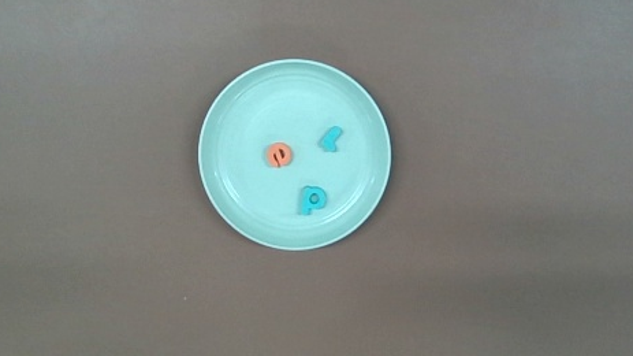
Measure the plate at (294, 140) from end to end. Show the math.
True size ≈ 19.8 cm
Edges: (198, 154), (390, 154)
Size in the image = 390 - 198 = 192 px
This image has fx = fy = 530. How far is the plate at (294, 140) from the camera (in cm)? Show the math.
Distance from the camera = focal length · true size / size in the image = 530 · 19.8 / 192 = 54.7 cm
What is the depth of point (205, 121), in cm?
54.2
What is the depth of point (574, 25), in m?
0.537
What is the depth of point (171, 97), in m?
0.565
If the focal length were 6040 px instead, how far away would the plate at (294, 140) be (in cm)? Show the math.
Distance from the camera = focal length · true size / size in the image = 6040 · 19.8 / 192 = 622.9 cm
